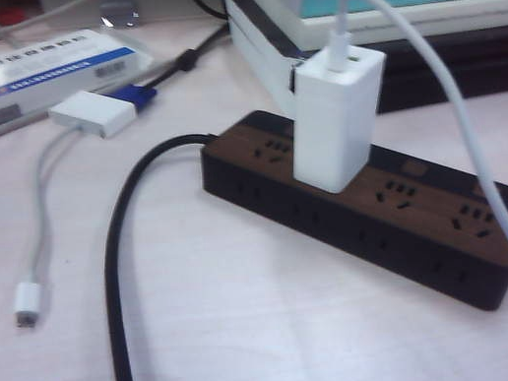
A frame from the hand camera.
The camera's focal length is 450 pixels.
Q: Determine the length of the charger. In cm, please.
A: 8.4 centimetres
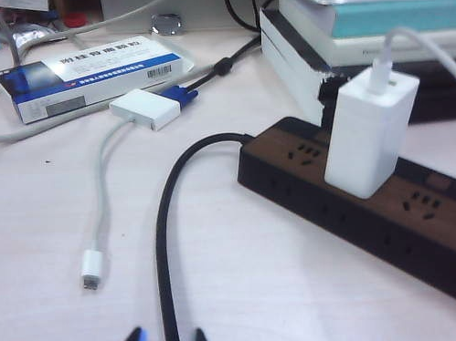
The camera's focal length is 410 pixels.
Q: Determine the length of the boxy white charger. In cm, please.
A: 8.3 centimetres
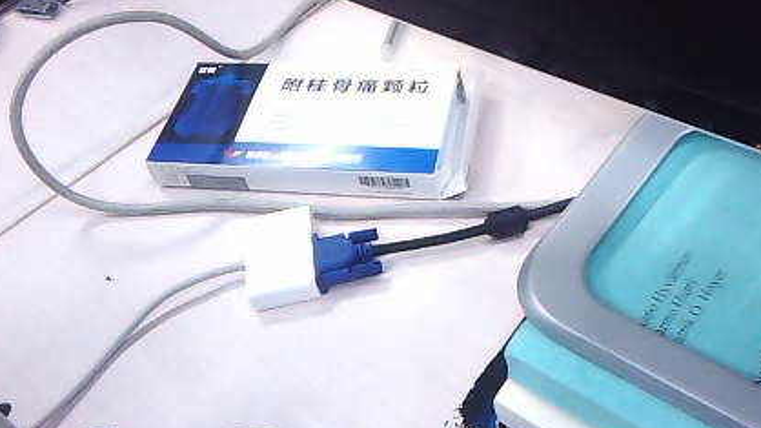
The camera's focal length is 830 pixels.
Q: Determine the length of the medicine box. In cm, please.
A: 20.2 centimetres
